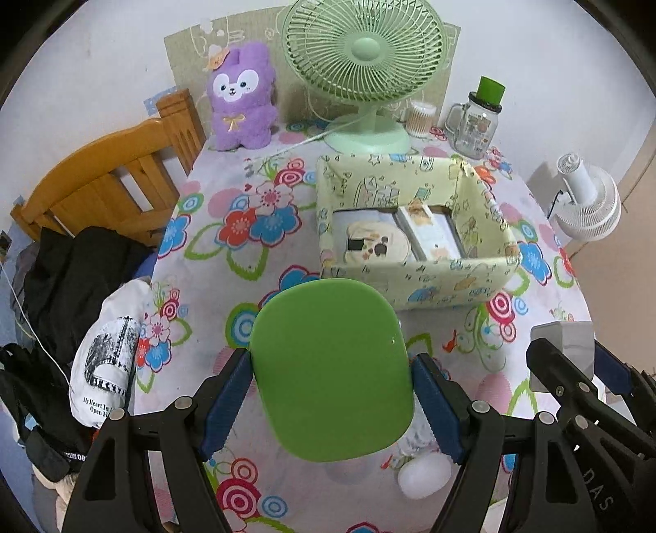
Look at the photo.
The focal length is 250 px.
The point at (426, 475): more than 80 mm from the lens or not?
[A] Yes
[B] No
A
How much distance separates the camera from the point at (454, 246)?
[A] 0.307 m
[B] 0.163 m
A
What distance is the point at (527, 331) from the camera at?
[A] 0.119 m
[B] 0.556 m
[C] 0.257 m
C
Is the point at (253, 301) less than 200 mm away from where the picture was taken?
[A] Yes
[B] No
B
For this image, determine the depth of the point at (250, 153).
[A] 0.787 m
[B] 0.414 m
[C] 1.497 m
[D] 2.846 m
B
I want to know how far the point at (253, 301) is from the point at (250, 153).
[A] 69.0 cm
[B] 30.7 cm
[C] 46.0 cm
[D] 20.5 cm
B
